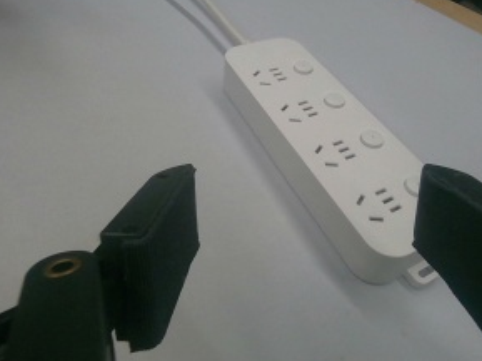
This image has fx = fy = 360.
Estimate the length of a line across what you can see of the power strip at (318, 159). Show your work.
Real size: about 7.4 cm
Opposite edges: (288, 182), (376, 119)
Apparent size = sqrt((376 - 288)^2 + (182 - 119)^2) = 108 px
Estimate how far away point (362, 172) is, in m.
0.21
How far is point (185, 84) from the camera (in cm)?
30.3
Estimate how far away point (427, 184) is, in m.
0.09
